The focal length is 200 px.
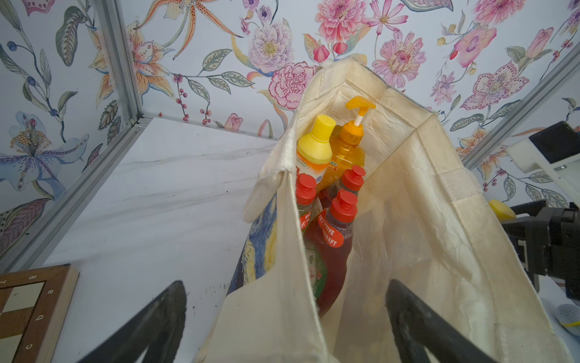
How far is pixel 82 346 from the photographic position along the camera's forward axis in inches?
9.45

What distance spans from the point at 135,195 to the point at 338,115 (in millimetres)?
402

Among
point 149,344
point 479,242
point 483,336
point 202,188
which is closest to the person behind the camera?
point 149,344

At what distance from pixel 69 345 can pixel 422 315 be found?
0.372 meters

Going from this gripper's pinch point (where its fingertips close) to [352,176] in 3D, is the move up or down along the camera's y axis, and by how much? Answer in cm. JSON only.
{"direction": "up", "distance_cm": 5.1}

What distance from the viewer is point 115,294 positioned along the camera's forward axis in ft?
0.924

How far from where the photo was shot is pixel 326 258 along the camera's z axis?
0.236m

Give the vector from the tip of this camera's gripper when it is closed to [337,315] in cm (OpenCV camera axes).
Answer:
(7.6, 14.6, 21.2)

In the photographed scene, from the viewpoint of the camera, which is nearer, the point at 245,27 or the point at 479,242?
the point at 479,242

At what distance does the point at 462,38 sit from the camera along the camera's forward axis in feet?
1.828

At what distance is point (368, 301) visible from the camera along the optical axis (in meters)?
0.287

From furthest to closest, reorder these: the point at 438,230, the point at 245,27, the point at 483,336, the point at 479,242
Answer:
the point at 245,27 → the point at 438,230 → the point at 479,242 → the point at 483,336

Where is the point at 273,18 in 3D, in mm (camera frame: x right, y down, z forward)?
(-32, -355, 486)

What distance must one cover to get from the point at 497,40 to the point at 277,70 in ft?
2.031

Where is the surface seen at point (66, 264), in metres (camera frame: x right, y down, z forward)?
(-0.288, 0.107, 0.266)

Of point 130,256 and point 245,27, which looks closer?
point 130,256

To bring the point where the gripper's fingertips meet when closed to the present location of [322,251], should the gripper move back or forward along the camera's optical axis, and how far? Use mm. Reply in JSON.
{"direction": "forward", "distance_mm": 142}

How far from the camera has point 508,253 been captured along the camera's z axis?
0.185 metres

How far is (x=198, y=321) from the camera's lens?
286 mm

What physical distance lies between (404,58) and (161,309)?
0.724 meters

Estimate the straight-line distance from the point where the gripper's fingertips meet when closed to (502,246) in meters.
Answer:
0.224

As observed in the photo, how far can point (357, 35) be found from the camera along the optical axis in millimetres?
529

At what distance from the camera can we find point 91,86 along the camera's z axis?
0.436 meters

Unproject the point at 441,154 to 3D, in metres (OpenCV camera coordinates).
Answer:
(0.199, -0.027, 0.261)

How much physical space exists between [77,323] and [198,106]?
0.503m

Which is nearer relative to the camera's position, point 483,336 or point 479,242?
point 483,336

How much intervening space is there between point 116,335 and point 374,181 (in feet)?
1.198
